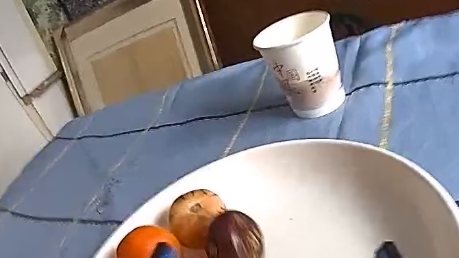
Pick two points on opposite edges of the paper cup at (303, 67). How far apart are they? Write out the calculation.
Real span ≈ 10.2 cm
Edge pixels: (287, 18), (319, 116)
Span in the image = √((319 − 287)² + (116 − 18)²) = 103 px
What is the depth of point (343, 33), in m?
1.197
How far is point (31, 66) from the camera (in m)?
1.391
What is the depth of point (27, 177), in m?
0.552
